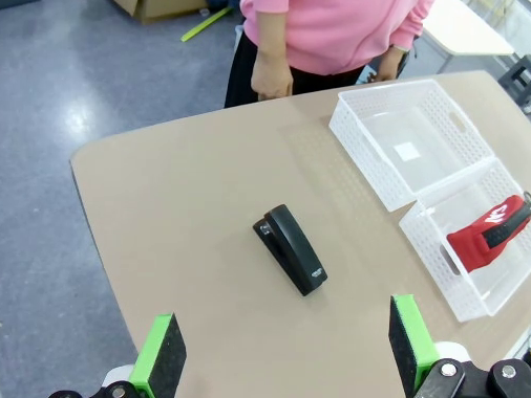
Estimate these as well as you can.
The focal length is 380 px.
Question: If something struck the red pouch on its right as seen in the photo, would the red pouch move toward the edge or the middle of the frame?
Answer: the middle

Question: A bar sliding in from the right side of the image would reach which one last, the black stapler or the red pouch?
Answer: the black stapler

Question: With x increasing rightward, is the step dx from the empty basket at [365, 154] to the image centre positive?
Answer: no

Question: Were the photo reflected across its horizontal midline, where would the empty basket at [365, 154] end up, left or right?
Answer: right

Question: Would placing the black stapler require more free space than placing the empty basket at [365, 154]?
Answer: no

